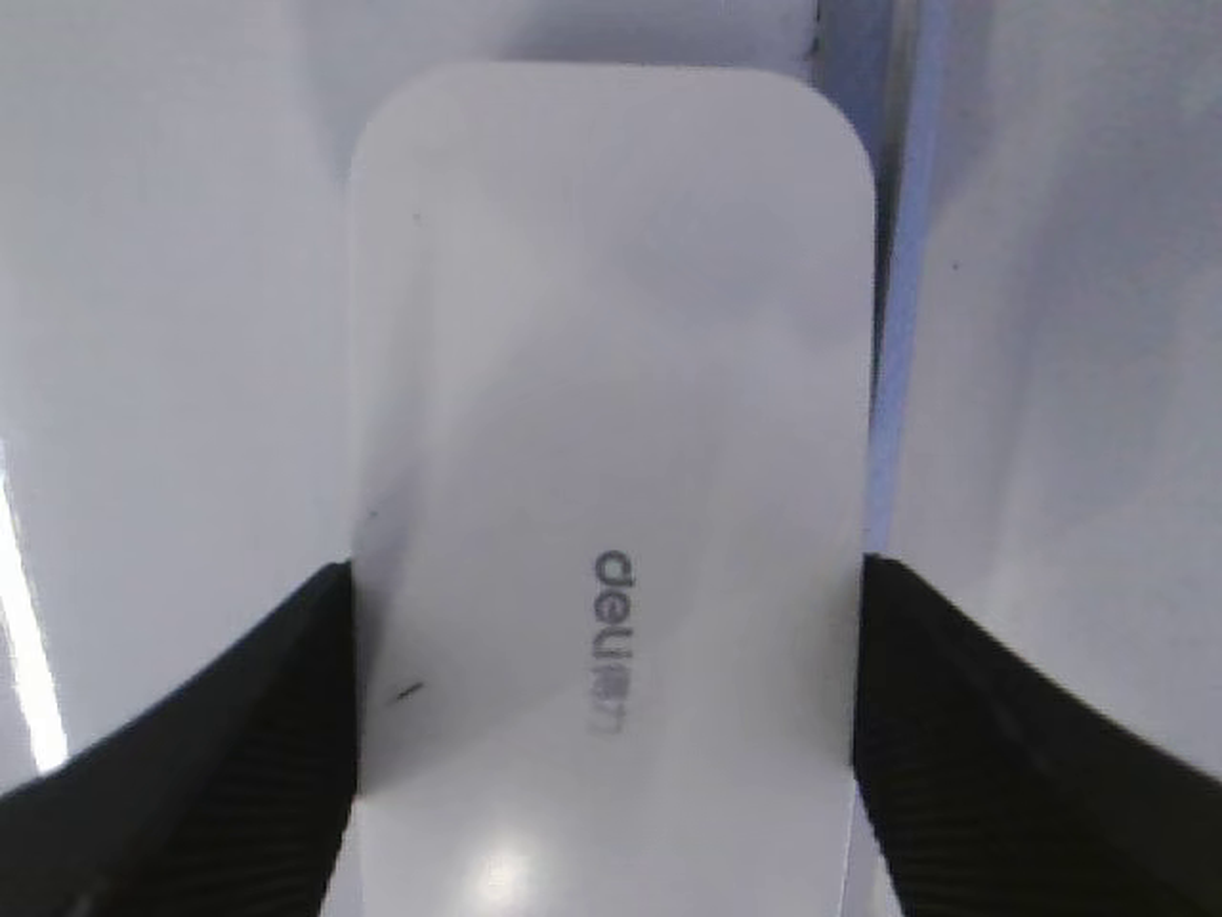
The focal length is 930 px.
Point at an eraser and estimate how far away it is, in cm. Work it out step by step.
Pixel: (611, 478)
Edge pixels: (359, 490), (863, 490)
Size in pixels = 863 − 359 = 504 px
Physical size ≈ 5.8 cm
Distance = focal length × physical size ÷ size in pixels = 930 × 5.8 ÷ 504 = 10.7 cm
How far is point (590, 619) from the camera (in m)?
0.110
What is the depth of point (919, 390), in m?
0.162
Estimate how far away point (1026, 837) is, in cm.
7.4
